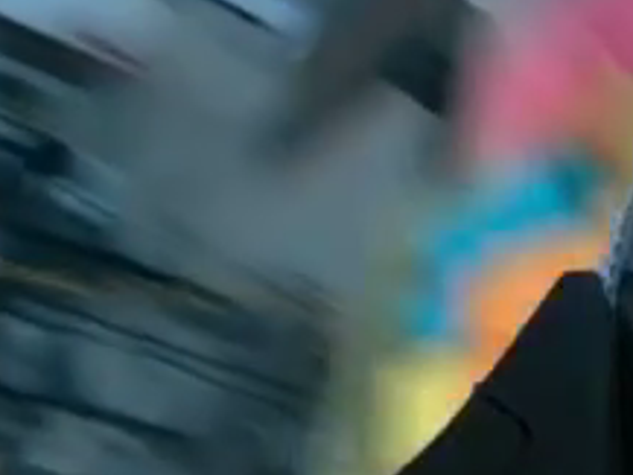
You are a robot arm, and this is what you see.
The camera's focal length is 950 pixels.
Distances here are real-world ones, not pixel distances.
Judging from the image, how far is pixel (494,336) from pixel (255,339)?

10 feet

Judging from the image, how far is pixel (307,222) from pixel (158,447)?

3 feet

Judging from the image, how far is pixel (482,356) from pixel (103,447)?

10 feet

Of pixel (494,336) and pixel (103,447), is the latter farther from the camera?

yes

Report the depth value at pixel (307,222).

12 feet

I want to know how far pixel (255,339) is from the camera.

12 feet

